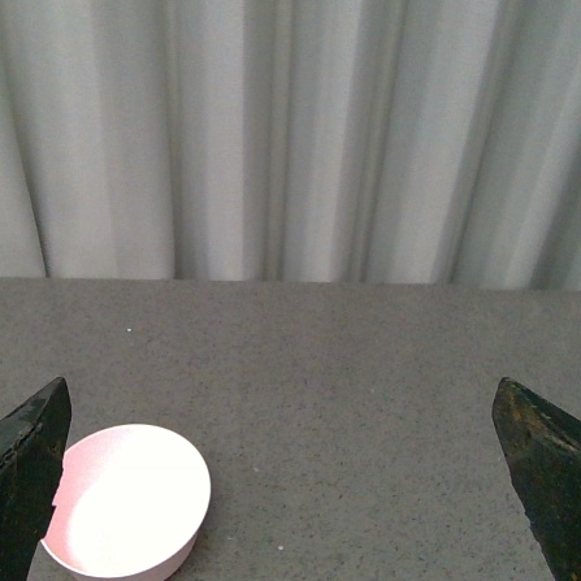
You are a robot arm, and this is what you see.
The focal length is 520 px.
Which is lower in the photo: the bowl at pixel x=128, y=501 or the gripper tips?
the bowl at pixel x=128, y=501
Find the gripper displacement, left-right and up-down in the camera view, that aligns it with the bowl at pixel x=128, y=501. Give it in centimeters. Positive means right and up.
[-9.1, -29.7]
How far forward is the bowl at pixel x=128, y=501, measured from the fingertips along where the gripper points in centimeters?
19.3
